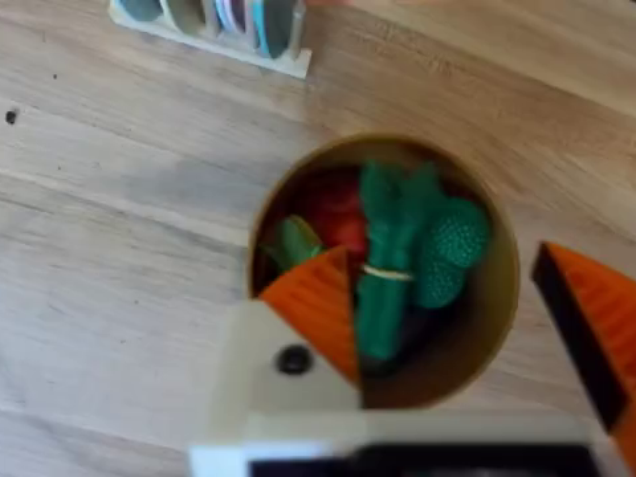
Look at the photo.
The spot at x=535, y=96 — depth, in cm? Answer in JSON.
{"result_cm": 35.7}
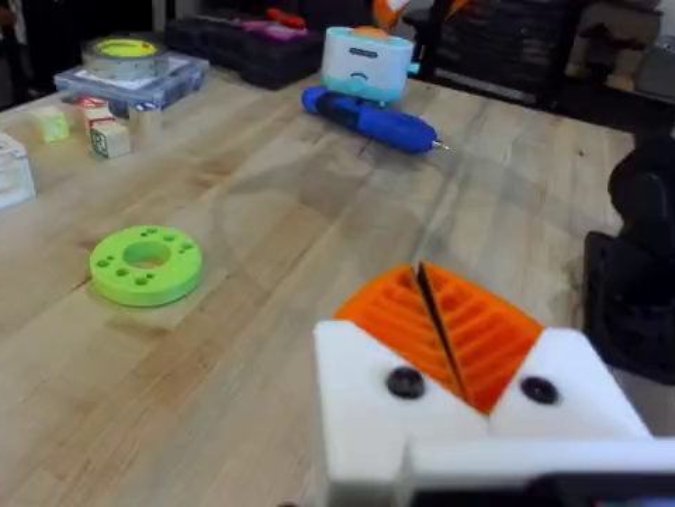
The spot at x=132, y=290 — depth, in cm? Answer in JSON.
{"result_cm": 37.3}
